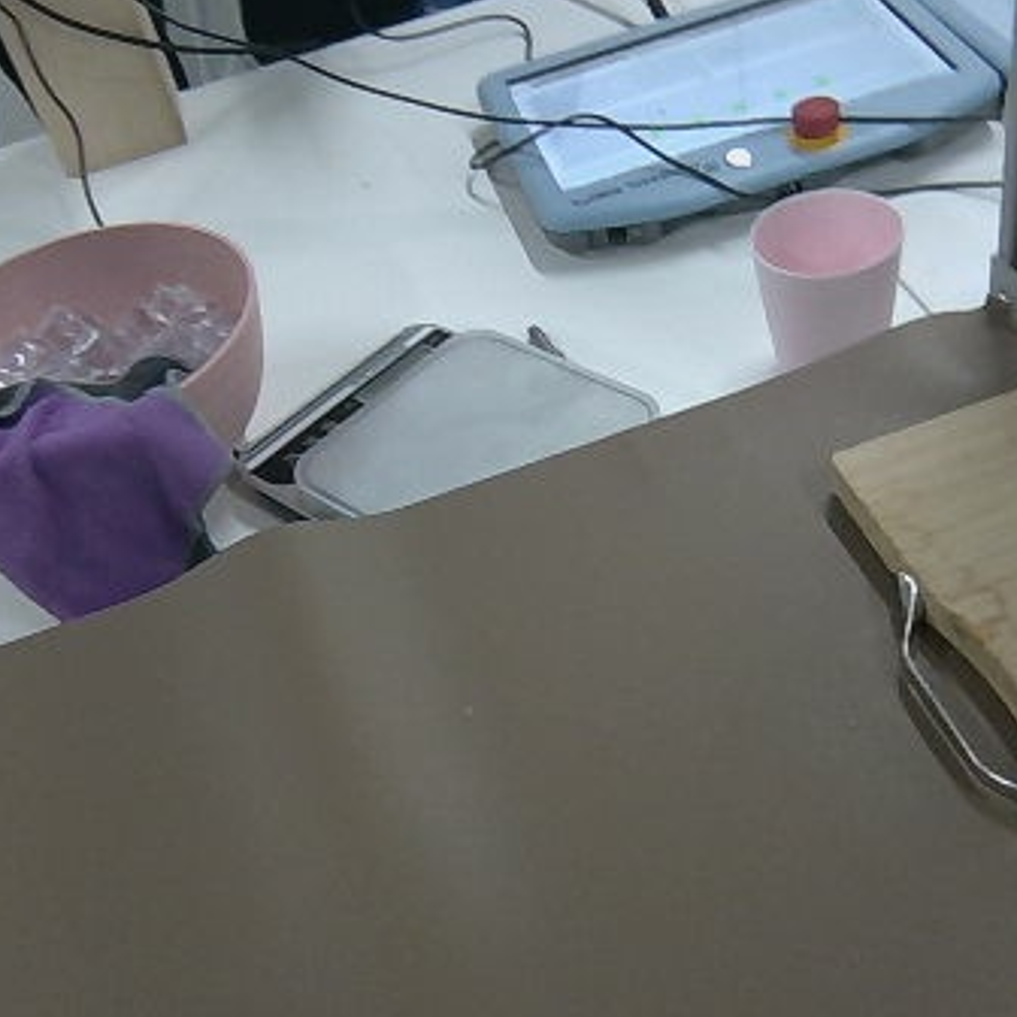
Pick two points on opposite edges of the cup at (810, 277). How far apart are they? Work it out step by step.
Physical size ≈ 6.6 cm
Edge pixels: (762, 287), (898, 260)
Apparent size = √((898 − 762)² + (287 − 260)²) = 139 px
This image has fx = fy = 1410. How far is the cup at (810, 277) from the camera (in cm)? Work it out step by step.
Distance = focal length × physical size / apparent size = 1410 × 6.6 / 139 = 66.9 cm
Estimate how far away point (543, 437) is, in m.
0.691
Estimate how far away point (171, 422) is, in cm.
64.9
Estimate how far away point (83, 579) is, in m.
0.678
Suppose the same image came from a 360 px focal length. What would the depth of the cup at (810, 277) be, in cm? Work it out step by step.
Distance = focal length × physical size / apparent size = 360 × 6.6 / 139 = 17.1 cm
